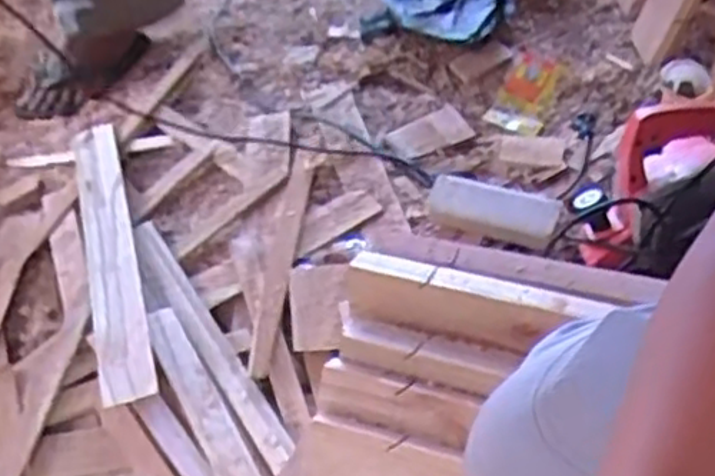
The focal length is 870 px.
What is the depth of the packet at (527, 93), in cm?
127.7
